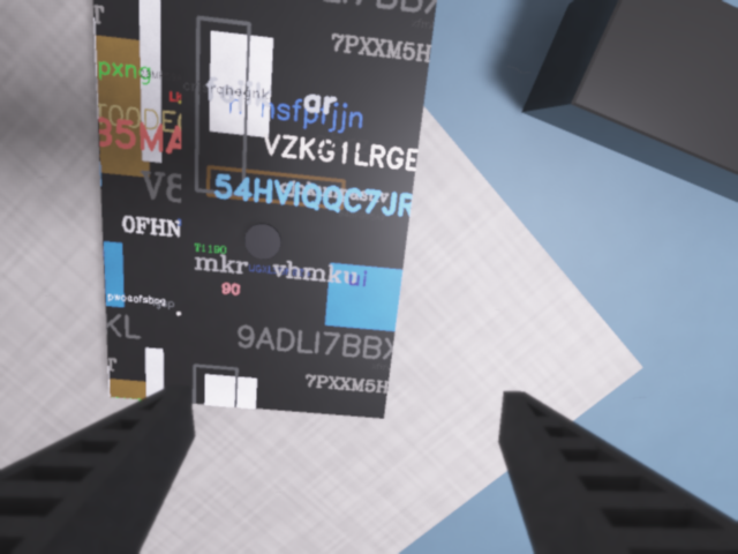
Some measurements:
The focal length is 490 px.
Measured from the camera, the closer of the block seen at (648,84) and the surface at (105,274) is the block seen at (648,84).
The range from the camera to the coin seen at (262,241) is 259 mm.
From the lens, the surface at (88,231) is about 268 mm away.
The straight-line distance between the book seen at (241,158) and the surface at (88,231) is 97 mm.
From the lens, the book seen at (241,158) is about 250 mm away.
